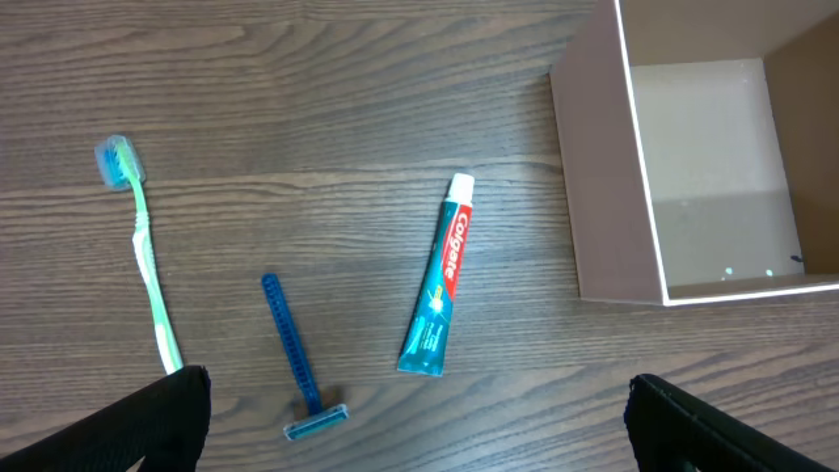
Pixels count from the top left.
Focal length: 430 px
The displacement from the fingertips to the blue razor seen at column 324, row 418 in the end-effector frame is 6.4 cm left, 16.3 cm down and 13.2 cm forward.
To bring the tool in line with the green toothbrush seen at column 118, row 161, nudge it left.
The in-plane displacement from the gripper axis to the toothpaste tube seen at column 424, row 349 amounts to 0.3 cm right and 13.1 cm down.
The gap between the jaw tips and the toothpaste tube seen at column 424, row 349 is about 21.0 cm.
